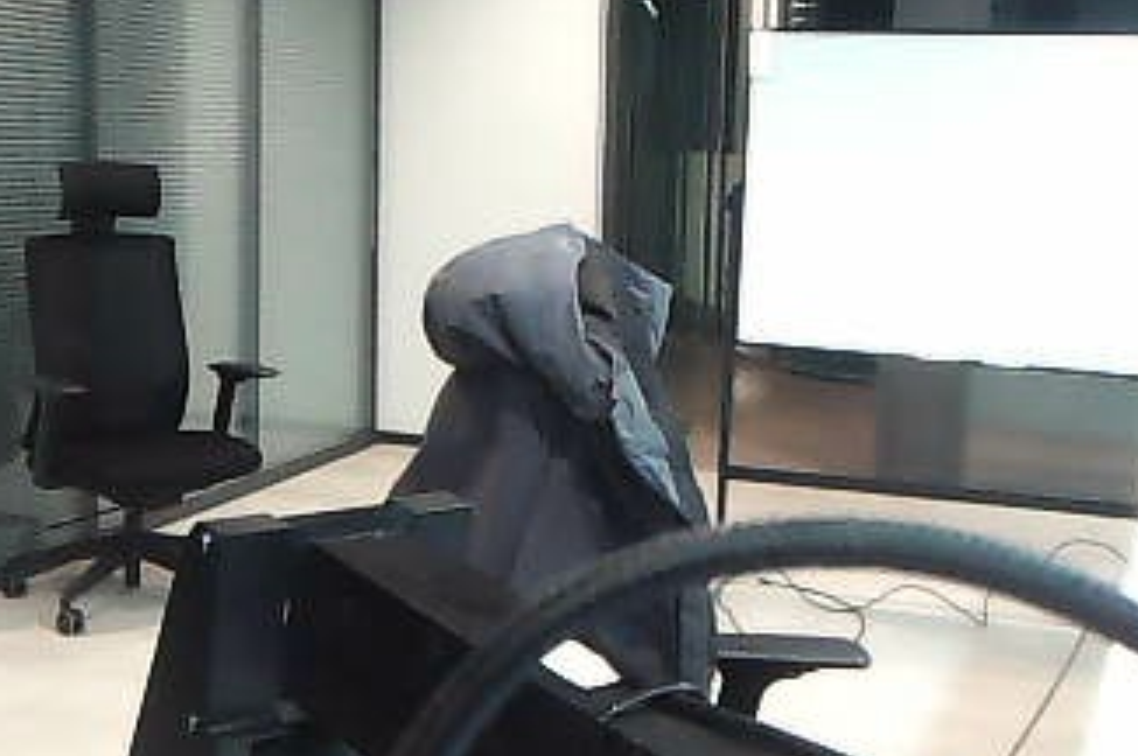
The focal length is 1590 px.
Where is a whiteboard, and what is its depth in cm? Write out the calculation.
Location: (985, 201)
Edges: (967, 357), (983, 32)
Span in the image = √((983 - 967)² + (357 - 32)²) = 325 px
Real span ≈ 59.7 cm
Distance = focal length · real span / span in the image = 1590 · 59.7 / 325 = 292.1 cm
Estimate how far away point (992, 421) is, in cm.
415.0
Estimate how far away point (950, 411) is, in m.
4.194
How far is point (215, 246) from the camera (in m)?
4.320
